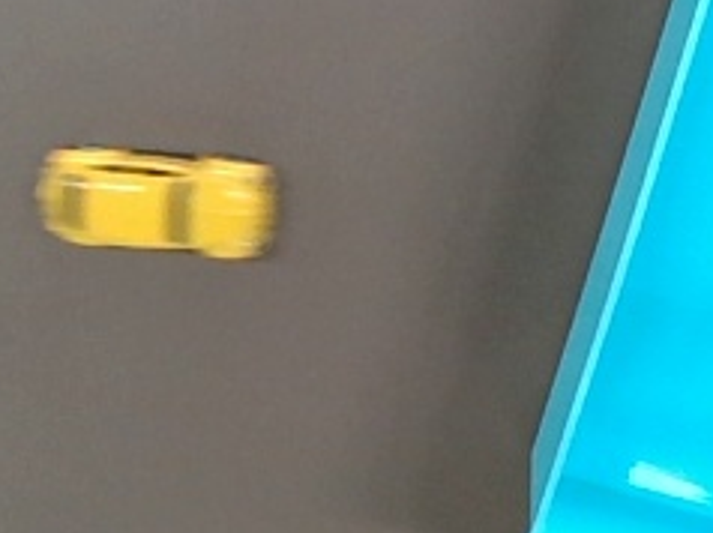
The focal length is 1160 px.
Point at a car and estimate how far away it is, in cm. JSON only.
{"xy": [160, 202], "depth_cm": 54.2}
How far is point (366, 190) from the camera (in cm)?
56.3
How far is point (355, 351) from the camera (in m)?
0.575
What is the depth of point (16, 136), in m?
0.564
